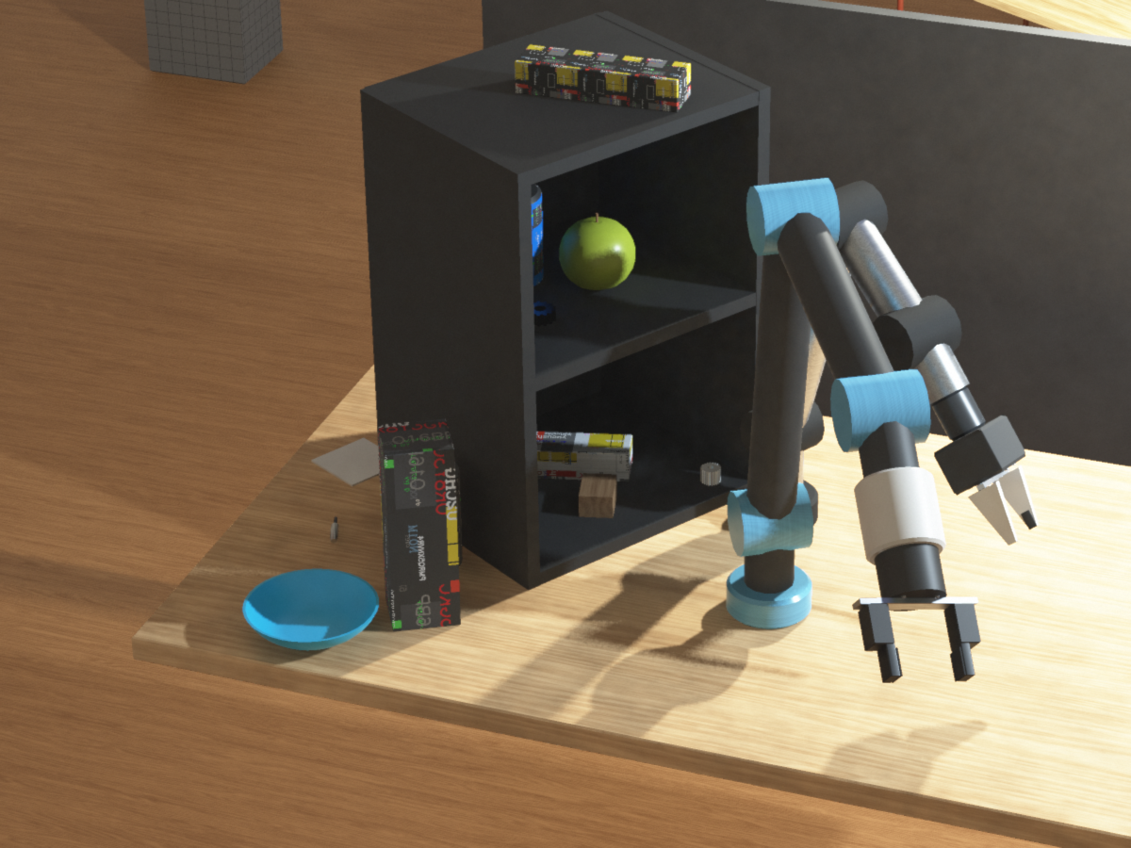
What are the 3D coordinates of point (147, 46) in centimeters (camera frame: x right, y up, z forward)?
(-83.5, 75.4, 666.3)

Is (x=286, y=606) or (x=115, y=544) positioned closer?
(x=286, y=606)

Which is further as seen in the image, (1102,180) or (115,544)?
(115,544)

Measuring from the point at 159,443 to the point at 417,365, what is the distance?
170.0 centimetres

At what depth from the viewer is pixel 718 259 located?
3688 millimetres

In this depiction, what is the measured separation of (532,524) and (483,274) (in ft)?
0.933

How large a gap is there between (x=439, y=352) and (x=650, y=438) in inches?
14.32

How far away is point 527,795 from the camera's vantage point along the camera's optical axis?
4.429 meters

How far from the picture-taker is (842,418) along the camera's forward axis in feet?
10.135

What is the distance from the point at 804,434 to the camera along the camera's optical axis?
11.976 feet

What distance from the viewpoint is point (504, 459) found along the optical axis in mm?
3559

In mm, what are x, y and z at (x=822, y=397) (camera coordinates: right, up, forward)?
(334, 35, 4336)

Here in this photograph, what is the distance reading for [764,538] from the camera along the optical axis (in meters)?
3.481

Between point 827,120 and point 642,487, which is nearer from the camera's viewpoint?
point 642,487

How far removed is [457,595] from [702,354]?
0.445 m

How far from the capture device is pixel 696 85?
139.77 inches

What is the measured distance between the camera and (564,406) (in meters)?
3.927
